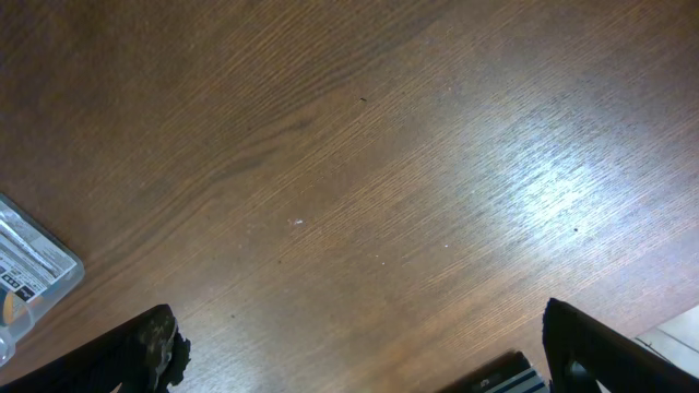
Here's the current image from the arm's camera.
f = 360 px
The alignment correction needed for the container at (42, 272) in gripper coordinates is 24 centimeters to the left and 10 centimeters down.
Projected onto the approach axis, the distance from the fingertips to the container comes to 15 centimeters.
